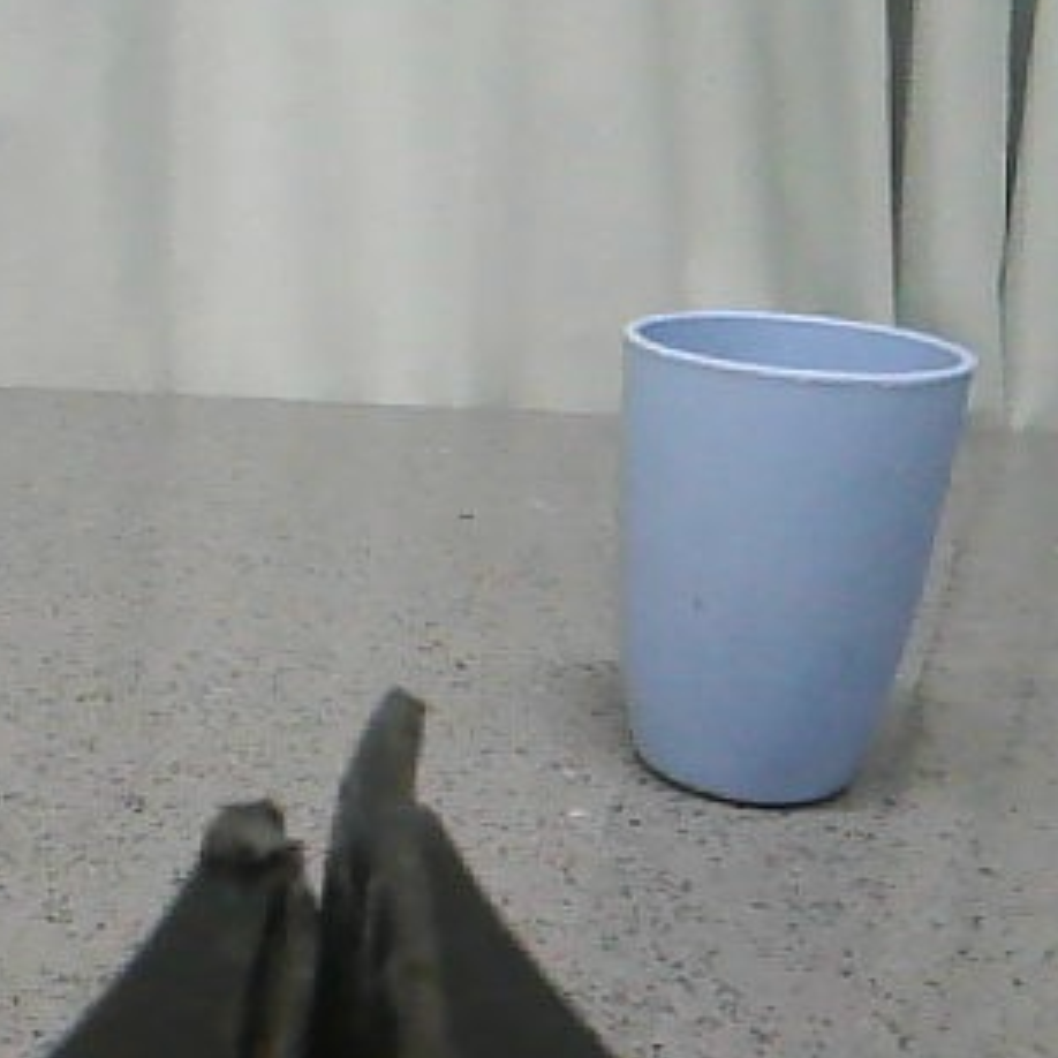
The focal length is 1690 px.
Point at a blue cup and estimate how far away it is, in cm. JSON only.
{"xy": [786, 551], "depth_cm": 37.1}
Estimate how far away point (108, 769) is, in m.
0.404
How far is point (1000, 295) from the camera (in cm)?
80.8
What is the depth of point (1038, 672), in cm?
50.0
